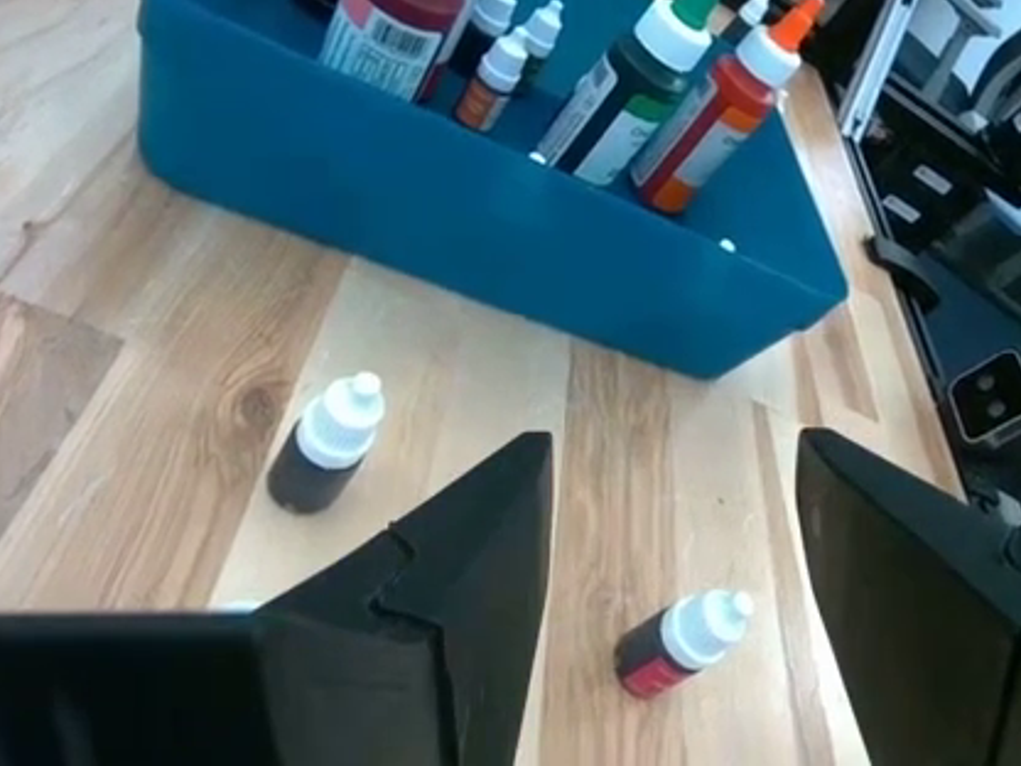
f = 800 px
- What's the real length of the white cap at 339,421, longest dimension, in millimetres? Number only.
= 26
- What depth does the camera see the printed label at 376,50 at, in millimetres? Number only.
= 256
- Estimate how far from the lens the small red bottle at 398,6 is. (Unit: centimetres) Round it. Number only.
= 25
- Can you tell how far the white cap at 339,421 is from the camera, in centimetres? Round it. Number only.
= 19
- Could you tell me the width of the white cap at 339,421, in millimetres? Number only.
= 17
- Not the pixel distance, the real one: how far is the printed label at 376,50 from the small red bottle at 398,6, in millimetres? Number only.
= 16
